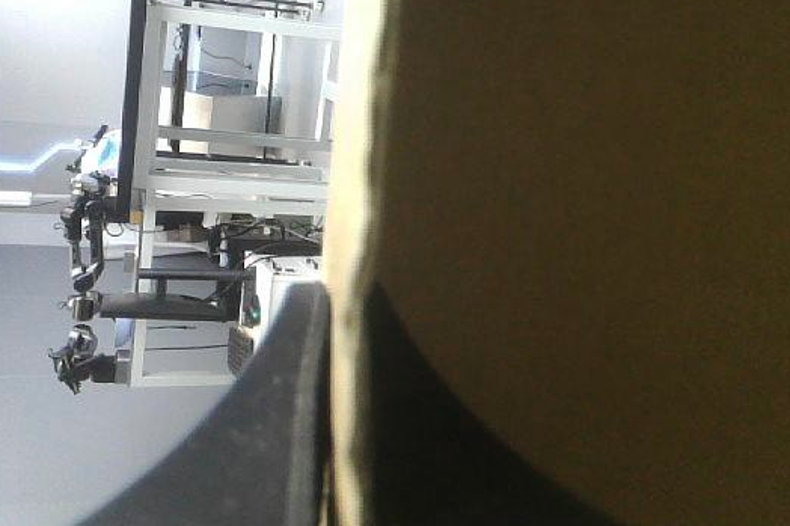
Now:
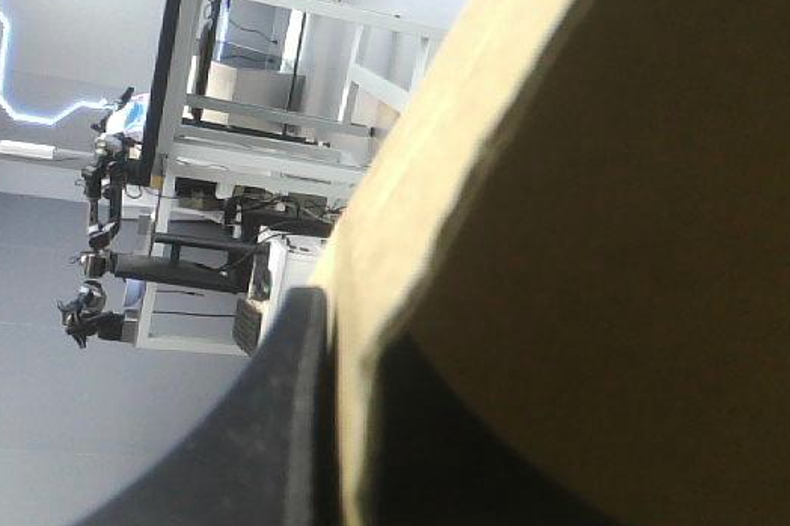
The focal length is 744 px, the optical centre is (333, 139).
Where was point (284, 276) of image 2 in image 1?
[272, 299]
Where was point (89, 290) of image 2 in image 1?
[79, 334]
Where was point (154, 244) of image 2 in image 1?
[140, 281]
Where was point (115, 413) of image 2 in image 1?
[117, 457]
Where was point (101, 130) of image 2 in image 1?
[76, 170]
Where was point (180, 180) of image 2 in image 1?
[162, 213]
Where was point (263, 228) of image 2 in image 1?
[248, 253]
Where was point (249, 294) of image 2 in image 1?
[240, 321]
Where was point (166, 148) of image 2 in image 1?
[143, 182]
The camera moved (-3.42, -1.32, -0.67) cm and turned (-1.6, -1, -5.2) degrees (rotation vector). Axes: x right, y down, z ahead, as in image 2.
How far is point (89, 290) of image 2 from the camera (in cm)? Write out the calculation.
Same point in image 1: (79, 334)
Lens distortion: small
Without the rotation = (79, 334) rotated by (1.6, 1, 5.2) degrees = (80, 288)
Parallax in x = 80 - 89 = -9 px, too small to triangulate
Depth ≈ 278.7 cm
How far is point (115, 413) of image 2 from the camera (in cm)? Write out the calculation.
Same point in image 1: (117, 457)
Lens distortion: small
Without the rotation = (117, 457) rotated by (1.6, 1, 5.2) degrees = (107, 411)
Parallax in x = 107 - 115 = -8 px, too small to triangulate
Depth ≈ 329.4 cm
